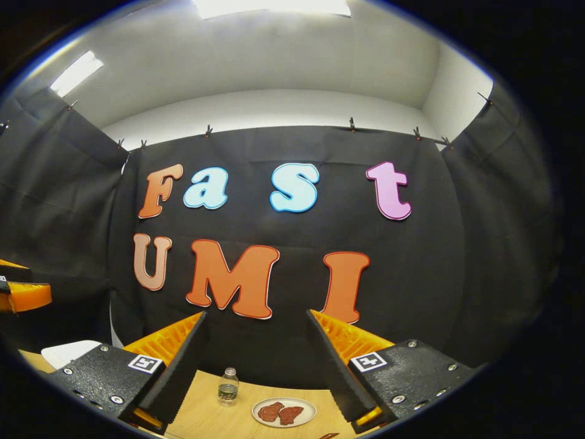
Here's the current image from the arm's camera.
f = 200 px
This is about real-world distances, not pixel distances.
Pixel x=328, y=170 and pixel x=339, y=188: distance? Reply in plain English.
Around 10.2 cm, point to point.
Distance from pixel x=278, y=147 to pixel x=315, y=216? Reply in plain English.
~39.4 cm
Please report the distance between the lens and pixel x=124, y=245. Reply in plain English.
I'd say 67.8 cm.
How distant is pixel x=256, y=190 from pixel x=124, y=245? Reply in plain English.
My estimate is 70.5 cm.
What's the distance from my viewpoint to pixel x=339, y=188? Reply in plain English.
74.0 cm, roughly.
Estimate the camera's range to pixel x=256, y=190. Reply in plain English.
75.8 cm.
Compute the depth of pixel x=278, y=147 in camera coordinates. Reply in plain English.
I'd say 82.9 cm.
